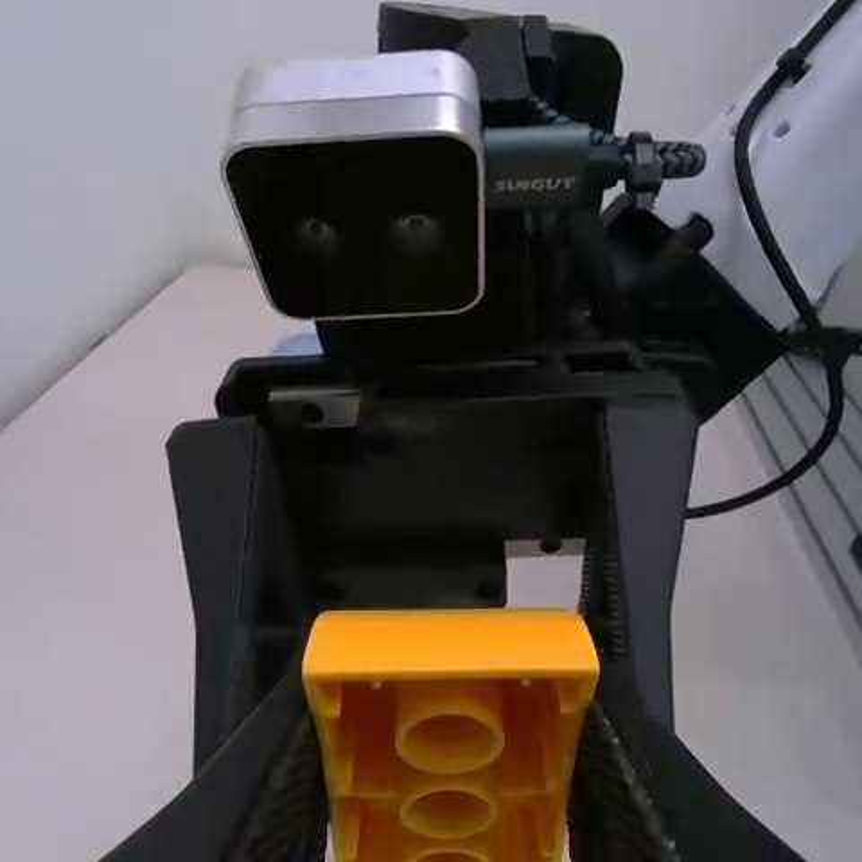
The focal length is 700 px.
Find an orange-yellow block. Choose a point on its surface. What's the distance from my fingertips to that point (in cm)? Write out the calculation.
Where the fingertips would meet: at (450, 692), depth ≈ 9.5 cm
Orange-yellow block: at (449, 710), depth ≈ 7.7 cm
Ahead = object depth - fingertip depth = 7.7 - 9.5 = -1.8 cm
Right of the fingertips ≈ 0.0 cm
Down from the fingertips ≈ -0.4 cm
Total distance = √(ahead² + right² + down²) = √((-1.8)² + 0.0² + (-0.4)²) = 1.8 cm
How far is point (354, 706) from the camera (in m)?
0.08
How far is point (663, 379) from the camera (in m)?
0.15
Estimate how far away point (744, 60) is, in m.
0.73
